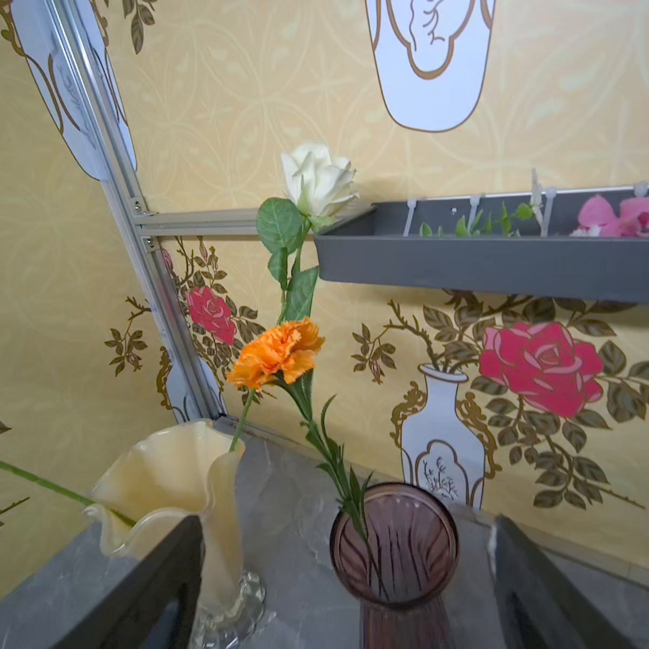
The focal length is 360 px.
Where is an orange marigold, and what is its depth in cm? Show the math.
Pixel: (286, 348)
Opposite edges: (238, 386), (318, 329)
Apparent span = √((318 − 238)² + (386 − 329)²) = 98 px
Actual span ≈ 7.0 cm
Depth = focal length × actual span / apparent span = 360 × 7.0 / 98 = 25.7 cm
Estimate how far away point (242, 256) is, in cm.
58.6
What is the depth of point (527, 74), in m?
0.316
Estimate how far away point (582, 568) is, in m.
0.449
